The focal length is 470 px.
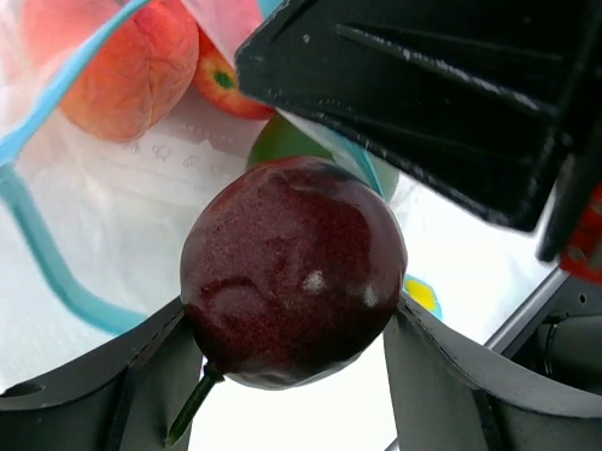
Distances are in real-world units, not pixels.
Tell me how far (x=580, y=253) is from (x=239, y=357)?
0.074 m

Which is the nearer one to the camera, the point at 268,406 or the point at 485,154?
the point at 485,154

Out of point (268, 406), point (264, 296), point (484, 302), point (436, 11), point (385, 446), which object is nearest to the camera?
point (436, 11)

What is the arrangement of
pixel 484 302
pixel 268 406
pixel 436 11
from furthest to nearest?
1. pixel 484 302
2. pixel 268 406
3. pixel 436 11

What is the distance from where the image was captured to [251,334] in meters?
0.108

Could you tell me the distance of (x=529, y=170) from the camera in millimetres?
85

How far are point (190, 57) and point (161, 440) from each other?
0.145 metres

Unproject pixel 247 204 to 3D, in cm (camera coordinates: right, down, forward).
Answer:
(-1.3, -0.5, 11.4)

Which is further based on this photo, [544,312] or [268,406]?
[544,312]

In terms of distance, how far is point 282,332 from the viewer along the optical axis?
106 mm

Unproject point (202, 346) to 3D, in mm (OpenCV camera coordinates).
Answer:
(-25, 30, 117)

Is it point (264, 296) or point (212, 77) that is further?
point (212, 77)

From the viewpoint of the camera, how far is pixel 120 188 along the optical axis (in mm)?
220

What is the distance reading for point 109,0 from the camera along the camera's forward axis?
165 mm

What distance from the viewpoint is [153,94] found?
182 mm

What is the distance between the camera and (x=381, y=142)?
103mm

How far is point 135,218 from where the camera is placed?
0.727ft

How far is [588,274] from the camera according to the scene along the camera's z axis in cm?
7.5

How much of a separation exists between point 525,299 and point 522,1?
31.5 centimetres

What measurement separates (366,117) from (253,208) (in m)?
0.033

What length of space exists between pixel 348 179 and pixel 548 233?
5.4 cm

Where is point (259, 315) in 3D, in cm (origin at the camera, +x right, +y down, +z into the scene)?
(-0.9, 2.1, 10.7)

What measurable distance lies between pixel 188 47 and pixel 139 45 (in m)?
0.022
